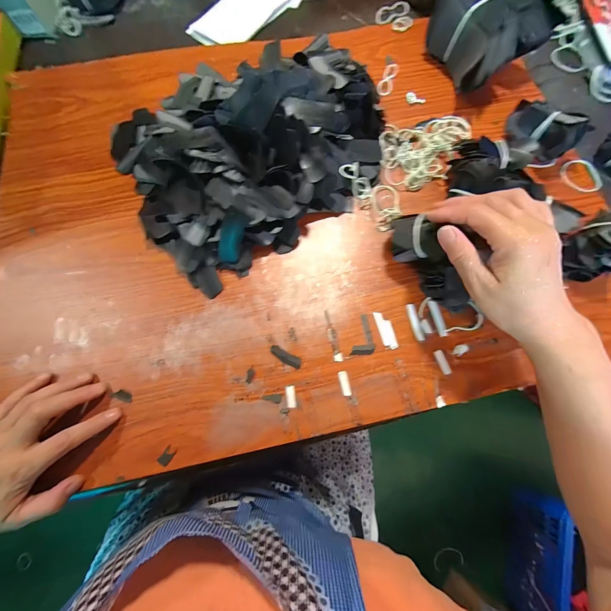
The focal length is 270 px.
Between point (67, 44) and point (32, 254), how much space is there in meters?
0.407

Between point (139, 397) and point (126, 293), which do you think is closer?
point (139, 397)

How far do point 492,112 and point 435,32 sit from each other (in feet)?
0.496

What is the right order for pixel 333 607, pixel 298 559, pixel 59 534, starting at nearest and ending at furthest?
pixel 333 607
pixel 298 559
pixel 59 534

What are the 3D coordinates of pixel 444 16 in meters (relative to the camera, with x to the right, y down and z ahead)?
(0.204, -0.423, 0.401)

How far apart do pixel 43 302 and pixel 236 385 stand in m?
0.248

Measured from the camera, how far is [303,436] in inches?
11.61

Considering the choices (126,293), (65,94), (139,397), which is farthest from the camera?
(65,94)

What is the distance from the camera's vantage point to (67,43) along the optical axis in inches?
18.31

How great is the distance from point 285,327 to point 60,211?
0.337 metres

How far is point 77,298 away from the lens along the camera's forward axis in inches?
12.92

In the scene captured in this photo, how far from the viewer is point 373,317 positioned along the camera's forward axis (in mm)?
331

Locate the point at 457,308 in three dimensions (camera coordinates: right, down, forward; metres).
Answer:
(0.173, 0.004, 0.311)

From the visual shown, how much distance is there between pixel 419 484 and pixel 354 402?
0.962 meters

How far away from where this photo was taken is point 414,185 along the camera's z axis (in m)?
0.376

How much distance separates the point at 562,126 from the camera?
1.165 feet

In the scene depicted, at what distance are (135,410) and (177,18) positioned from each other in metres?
0.674

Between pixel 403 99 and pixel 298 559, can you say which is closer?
pixel 298 559

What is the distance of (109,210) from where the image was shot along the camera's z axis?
0.375 m

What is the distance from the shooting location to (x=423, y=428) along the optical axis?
103.5 centimetres

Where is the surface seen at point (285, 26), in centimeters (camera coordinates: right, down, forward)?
(-3.5, -49.5, 48.4)

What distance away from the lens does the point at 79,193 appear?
1.217 feet

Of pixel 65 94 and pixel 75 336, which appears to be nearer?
pixel 75 336
